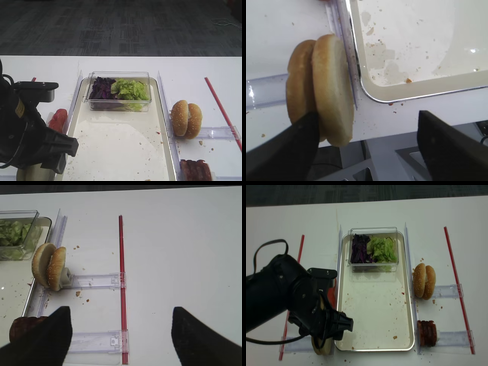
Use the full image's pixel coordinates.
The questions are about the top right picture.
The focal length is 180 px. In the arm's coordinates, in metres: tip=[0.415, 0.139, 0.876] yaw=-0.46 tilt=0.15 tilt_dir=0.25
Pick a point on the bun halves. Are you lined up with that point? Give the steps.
Bun halves: at (327, 91)
Spot straight below the gripper: (359, 89)
Error right in the image ≈ -0.025 m
Error up in the image ≈ 0.022 m
Image right, in the arm's axes = (cos(yaw), sin(yaw)) = (cos(-0.46), sin(-0.46)) = (0.896, -0.444)
Image up, in the arm's axes = (-sin(yaw), cos(yaw)) = (0.444, 0.896)
Move = error right * image right + error up * image up = -0.025 * (0.896, -0.444) + 0.022 * (0.444, 0.896) = (-0.013, 0.031) m
Target = tip + move = (0.415, 0.139) + (-0.013, 0.031) = (0.402, 0.170) m
Distance to move = sqrt((-0.013)^2 + 0.031^2) = 0.034 m
Lined up (within 0.02 m)? 0.034 >= 0.02, so no
